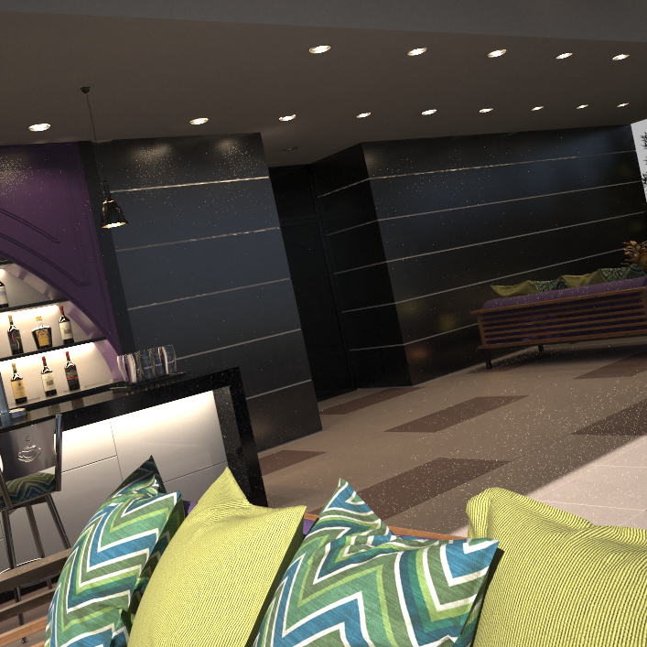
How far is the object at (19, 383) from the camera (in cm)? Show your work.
Edge pixels: (13, 362), (22, 403)
Real span ~ 30.4 cm
Apparent span = sqrt((22 - 13)**2 + (403 - 362)**2) = 42 px
Focal length ~ 810 px
Depth = focal length * real span / apparent span = 810 * 30.4 / 42 = 586.3 cm
